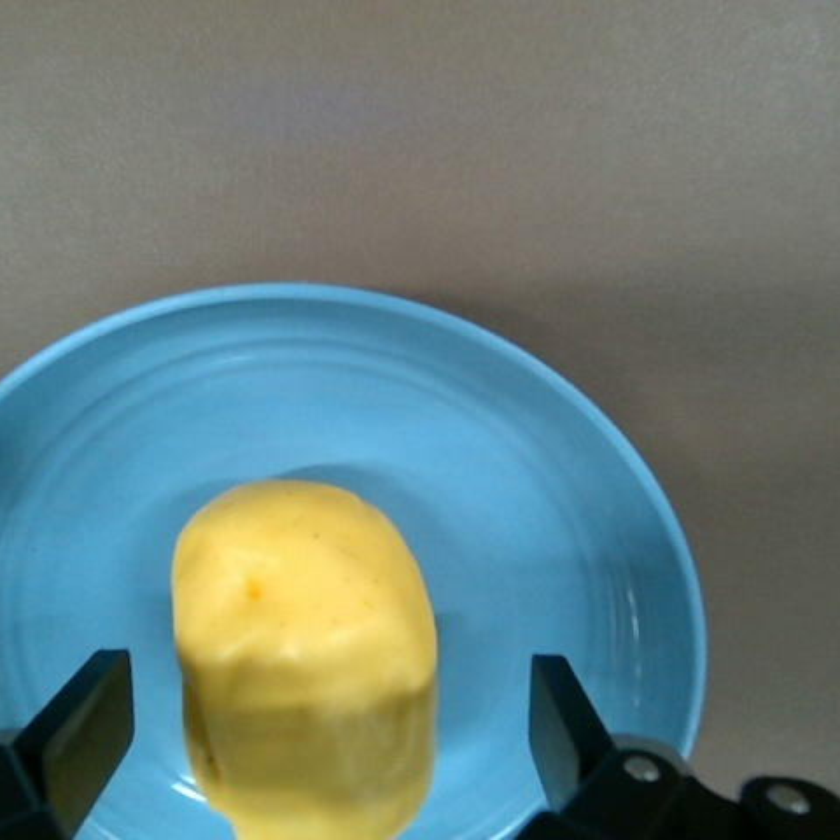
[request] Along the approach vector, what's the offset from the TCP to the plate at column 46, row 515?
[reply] 0.009m.
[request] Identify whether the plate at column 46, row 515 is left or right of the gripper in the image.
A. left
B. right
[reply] A
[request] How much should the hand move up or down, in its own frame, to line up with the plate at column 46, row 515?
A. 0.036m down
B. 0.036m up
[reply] B
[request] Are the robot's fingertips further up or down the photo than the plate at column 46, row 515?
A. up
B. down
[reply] B
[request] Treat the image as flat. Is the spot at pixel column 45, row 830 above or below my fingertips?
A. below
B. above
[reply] A
